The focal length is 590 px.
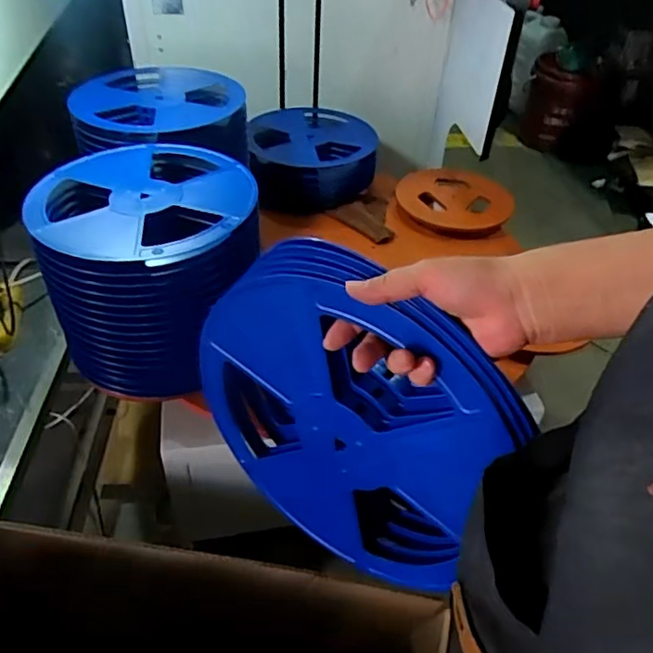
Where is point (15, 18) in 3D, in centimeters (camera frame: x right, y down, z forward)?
(-59.8, -59.3, 113.8)

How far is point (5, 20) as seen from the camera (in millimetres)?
1123

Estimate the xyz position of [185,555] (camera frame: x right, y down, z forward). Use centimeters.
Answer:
(-15.6, 25.4, 65.9)

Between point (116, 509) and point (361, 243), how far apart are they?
0.829m

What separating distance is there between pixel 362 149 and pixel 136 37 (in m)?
0.625

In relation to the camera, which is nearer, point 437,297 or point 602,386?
point 602,386

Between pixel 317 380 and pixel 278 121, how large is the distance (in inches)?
45.34

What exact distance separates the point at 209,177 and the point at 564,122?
222.2 centimetres

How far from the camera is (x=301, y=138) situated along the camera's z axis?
4.658ft

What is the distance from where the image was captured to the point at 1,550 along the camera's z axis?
61.3 centimetres

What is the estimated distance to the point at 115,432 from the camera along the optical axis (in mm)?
1421

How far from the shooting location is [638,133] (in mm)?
2475

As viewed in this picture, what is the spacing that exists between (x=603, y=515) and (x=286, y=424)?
1.354 feet

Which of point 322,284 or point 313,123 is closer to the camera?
point 322,284

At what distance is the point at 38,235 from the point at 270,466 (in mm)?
446

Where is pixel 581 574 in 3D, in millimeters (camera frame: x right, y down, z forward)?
(96, 94, 224)

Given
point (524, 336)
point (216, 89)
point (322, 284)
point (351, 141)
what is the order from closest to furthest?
point (524, 336) < point (322, 284) < point (216, 89) < point (351, 141)

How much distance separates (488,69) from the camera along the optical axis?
138.8 cm

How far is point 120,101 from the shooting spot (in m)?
1.132

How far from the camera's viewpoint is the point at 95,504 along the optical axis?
1.332 m

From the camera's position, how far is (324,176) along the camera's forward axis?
1359mm

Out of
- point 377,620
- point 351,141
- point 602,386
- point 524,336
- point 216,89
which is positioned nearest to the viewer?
point 602,386
